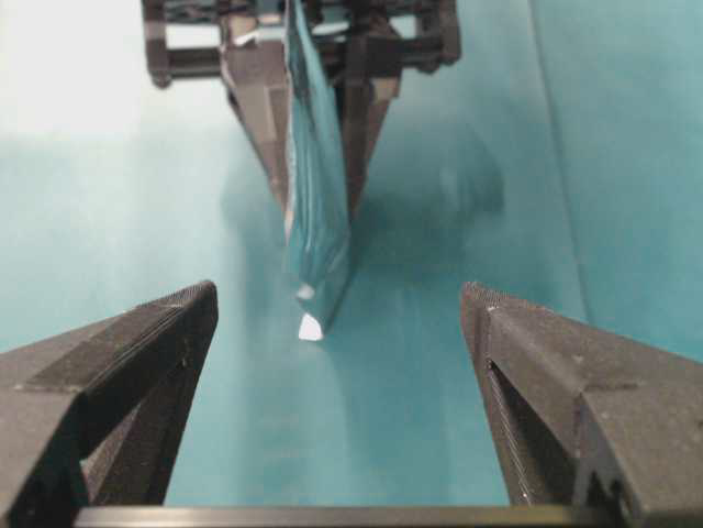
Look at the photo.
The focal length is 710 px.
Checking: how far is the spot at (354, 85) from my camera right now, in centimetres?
Around 32.5 cm.
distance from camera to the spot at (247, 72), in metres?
Around 0.322 m.
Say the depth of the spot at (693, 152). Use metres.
Around 0.437 m.
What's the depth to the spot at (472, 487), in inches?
Around 14.1 in.
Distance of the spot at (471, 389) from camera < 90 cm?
Yes.
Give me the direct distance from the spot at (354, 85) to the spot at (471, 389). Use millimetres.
Around 167 mm.
